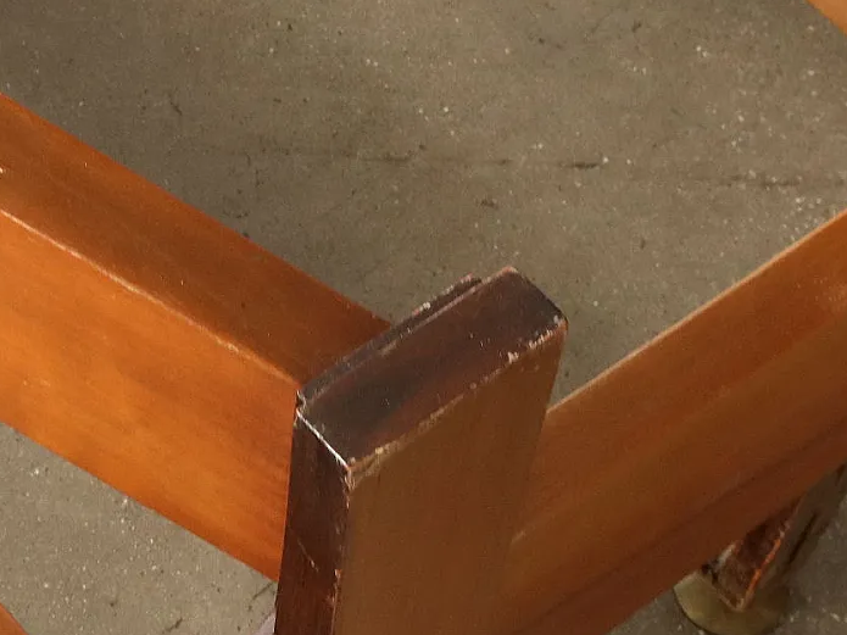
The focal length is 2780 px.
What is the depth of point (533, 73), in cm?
116.2
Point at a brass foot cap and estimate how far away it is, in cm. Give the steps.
Pixel: (726, 613)
Edges: (676, 599), (784, 618)
Size in the image = √((784 - 676)² + (618 - 599)²) = 110 px
True size ≈ 4.0 cm
Distance from the camera = focal length × true size / size in the image = 2780 × 4.0 / 110 = 101.1 cm
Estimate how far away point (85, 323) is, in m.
0.62
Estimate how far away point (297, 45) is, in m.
1.17
